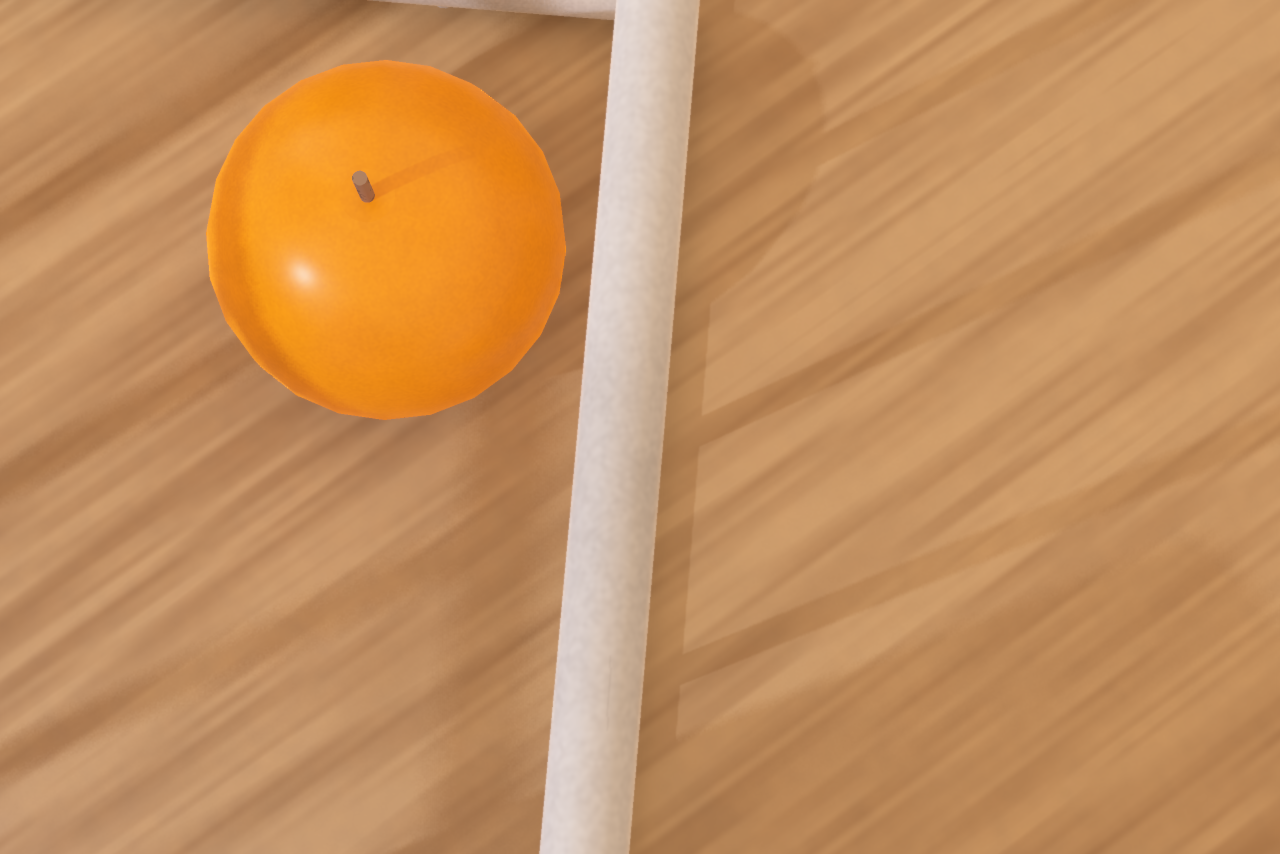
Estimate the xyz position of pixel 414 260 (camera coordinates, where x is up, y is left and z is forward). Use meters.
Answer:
(0.028, 0.038, 0.346)

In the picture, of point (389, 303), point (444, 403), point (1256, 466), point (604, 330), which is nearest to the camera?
point (604, 330)

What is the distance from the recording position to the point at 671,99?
0.191 meters

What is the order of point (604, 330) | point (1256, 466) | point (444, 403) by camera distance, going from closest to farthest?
1. point (604, 330)
2. point (444, 403)
3. point (1256, 466)

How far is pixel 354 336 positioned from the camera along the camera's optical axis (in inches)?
13.77

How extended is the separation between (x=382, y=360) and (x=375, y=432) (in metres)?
0.049

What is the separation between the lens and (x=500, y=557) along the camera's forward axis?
1.298 ft

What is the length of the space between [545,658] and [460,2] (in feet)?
0.426

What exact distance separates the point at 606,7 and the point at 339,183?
3.34 inches

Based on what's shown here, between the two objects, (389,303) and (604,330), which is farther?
(389,303)

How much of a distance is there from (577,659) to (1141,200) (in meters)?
0.257

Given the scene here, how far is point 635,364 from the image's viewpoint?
0.187 meters

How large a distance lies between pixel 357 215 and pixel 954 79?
0.133 meters

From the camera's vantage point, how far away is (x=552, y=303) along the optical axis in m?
0.374

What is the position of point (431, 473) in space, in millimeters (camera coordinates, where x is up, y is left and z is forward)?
(-9, 40, 398)

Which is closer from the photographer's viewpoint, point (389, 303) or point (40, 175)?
point (389, 303)

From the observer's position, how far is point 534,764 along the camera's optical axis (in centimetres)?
38.9

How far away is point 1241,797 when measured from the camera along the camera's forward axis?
389 mm

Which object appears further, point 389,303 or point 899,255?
point 899,255

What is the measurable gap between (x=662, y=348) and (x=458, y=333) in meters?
0.168

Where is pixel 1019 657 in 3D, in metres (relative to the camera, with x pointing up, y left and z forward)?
(-0.044, -0.072, 0.393)

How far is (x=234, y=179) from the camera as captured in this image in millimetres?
357

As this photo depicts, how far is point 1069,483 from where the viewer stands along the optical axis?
1.308 feet
